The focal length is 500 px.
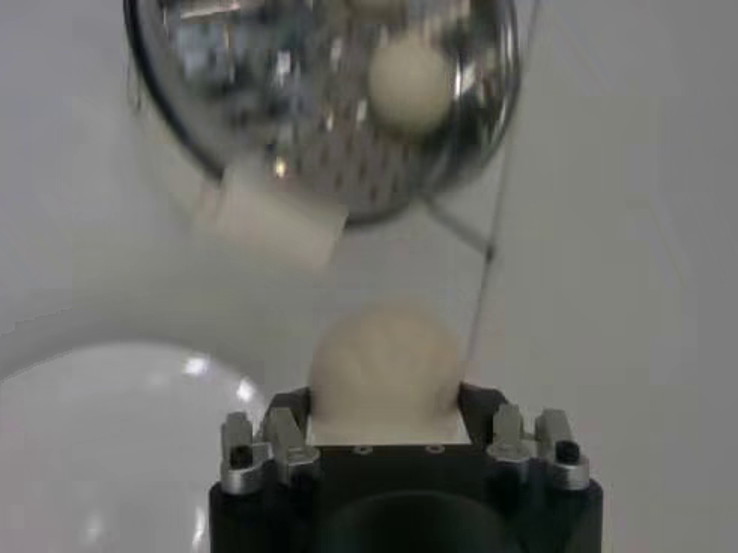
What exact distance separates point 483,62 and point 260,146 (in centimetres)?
20.2

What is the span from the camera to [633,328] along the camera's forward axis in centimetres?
62.0

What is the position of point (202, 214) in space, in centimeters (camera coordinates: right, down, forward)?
(-16.5, -6.2, 48.9)

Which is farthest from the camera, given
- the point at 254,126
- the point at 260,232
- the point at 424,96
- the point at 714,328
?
the point at 714,328

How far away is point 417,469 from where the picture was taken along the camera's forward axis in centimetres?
15.4

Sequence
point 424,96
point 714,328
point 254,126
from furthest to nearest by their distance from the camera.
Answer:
1. point 714,328
2. point 424,96
3. point 254,126

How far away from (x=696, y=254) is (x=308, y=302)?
0.476m

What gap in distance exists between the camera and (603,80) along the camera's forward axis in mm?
648

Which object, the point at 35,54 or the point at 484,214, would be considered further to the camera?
the point at 484,214

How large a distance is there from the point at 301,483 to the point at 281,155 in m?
0.282

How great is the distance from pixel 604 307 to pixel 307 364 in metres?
0.387

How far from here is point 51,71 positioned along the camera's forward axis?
44.0 centimetres

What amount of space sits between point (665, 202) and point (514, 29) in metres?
0.337

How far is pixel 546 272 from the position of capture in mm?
658

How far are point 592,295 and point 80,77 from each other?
2.040 ft

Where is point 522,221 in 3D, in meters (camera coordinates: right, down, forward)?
(0.211, -0.075, 0.685)

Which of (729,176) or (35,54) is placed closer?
(35,54)

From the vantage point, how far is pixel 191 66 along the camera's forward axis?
1.150ft

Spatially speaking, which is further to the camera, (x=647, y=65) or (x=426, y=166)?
(x=647, y=65)

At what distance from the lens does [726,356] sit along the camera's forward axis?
59.0 cm

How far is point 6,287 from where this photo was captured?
406mm

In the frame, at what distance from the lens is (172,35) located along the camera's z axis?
34.6 centimetres

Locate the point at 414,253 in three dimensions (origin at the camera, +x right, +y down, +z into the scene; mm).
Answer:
(55, -28, 605)
